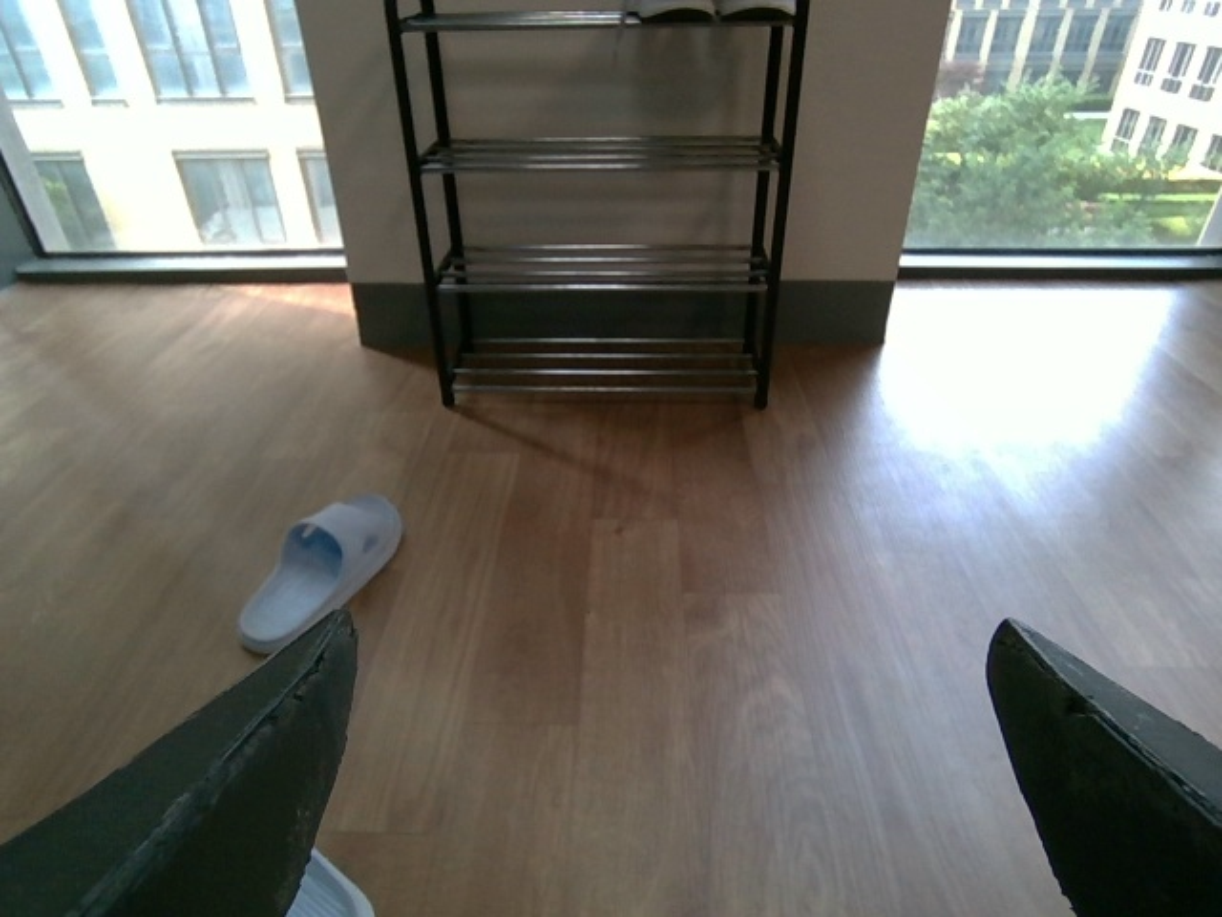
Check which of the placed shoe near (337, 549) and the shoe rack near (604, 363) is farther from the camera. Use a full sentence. Between the placed shoe near (337, 549) and the shoe rack near (604, 363), the one lying at greater depth is the shoe rack.
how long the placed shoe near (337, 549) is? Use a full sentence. In real life, the placed shoe near (337, 549) is about 216 mm long.
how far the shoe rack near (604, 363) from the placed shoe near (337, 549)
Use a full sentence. From the shoe rack near (604, 363) to the placed shoe near (337, 549) it is 616 mm.
